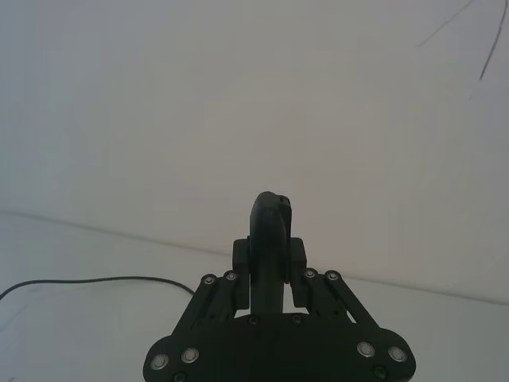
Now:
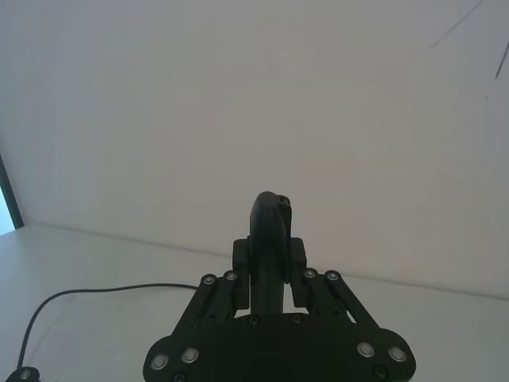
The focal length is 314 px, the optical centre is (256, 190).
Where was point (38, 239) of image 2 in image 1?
[5, 226]
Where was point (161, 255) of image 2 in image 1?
[138, 248]
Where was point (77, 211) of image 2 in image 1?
[51, 198]
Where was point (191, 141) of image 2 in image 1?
[176, 130]
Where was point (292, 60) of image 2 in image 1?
[285, 52]
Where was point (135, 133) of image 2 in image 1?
[117, 118]
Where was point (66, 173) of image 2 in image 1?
[40, 158]
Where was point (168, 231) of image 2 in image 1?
[147, 223]
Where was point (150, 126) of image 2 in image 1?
[134, 111]
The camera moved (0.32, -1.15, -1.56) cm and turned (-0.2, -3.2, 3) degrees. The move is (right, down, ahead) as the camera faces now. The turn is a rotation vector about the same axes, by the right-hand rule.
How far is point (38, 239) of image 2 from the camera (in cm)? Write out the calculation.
Match in image 1: (5, 226)
Lens distortion: small
Corrected for the turn = (5, 226) rotated by (0.2, 3.2, -3) degrees = (35, 236)
Disparity in x = 35 − 38 = -3 px, too small to triangulate
Depth by eye ≈ 69.0 cm
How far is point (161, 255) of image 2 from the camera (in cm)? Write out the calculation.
Match in image 1: (138, 248)
Lens distortion: small
Corrected for the turn = (138, 248) rotated by (0.2, 3.2, -3) degrees = (161, 251)
Disparity in y = 251 − 255 = -4 px, too small to triangulate
Depth by eye ≈ 61.4 cm
